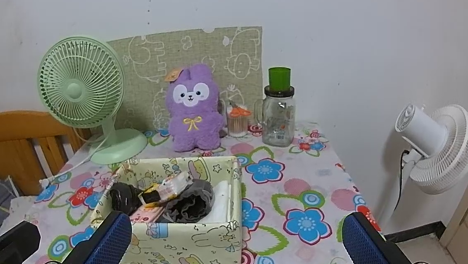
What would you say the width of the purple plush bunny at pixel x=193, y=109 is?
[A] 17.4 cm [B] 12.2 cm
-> B
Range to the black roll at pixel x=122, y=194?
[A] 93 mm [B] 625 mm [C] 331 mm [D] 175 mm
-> C
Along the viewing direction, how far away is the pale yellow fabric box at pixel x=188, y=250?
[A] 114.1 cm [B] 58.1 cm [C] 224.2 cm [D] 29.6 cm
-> D
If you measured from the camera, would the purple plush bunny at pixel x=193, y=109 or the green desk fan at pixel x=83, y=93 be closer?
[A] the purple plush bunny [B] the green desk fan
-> B
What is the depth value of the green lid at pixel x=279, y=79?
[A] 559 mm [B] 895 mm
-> A
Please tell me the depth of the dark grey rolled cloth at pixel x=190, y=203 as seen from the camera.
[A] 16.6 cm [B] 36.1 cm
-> B
